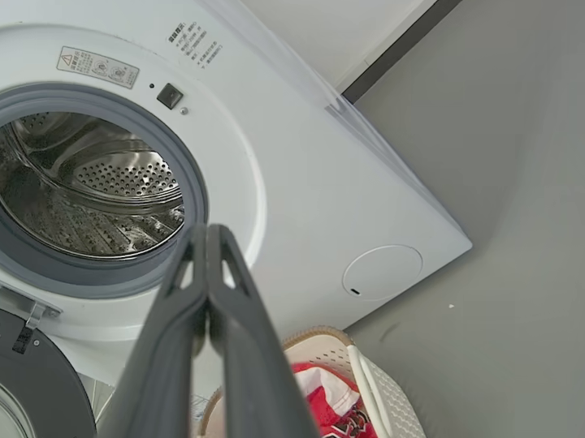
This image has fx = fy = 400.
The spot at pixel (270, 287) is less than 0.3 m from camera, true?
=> Nope.
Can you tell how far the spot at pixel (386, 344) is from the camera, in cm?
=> Approximately 66.8 cm.
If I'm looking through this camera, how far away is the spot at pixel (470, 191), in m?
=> Approximately 0.716 m.
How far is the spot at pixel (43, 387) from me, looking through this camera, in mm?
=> Approximately 512 mm.
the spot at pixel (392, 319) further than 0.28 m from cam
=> Yep.
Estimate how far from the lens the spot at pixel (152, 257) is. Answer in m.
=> Approximately 0.608 m.
